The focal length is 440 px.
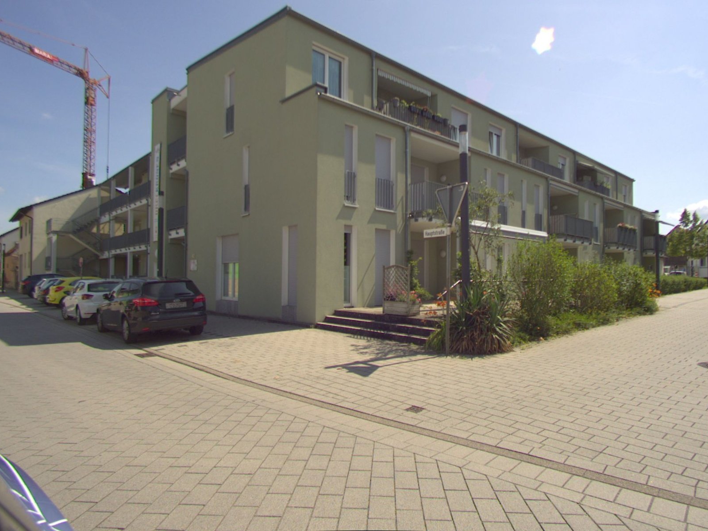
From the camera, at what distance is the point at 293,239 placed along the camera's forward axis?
1326cm

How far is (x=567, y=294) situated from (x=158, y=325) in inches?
368

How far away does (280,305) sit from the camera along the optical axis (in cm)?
1331

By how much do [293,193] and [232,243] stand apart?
4.42m

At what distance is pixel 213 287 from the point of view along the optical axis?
55.5 ft

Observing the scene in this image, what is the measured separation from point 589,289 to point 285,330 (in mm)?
8814

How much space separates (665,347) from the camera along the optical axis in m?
8.85

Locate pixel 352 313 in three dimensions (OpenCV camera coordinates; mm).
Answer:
(-35, 1254, 11993)

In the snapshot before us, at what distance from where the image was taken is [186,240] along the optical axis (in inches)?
750

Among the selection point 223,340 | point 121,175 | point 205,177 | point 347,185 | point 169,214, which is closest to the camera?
point 223,340

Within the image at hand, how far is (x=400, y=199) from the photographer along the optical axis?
47.0 ft

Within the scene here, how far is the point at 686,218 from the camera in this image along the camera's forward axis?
34368mm

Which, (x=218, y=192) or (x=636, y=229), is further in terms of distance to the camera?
(x=636, y=229)

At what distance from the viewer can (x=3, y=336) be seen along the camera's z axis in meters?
12.0

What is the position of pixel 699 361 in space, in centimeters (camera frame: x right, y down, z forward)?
(608, 164, 753)

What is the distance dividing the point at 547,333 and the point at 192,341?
8352mm

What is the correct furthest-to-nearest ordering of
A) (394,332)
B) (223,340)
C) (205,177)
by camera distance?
(205,177), (223,340), (394,332)

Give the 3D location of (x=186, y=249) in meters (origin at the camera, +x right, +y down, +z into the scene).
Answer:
(-7.11, -0.67, 19.09)

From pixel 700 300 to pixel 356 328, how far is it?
19482 mm

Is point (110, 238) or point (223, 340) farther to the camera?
point (110, 238)

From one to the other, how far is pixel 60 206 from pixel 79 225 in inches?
82.3

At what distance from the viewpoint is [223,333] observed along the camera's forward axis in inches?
469

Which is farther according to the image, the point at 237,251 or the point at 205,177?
the point at 205,177
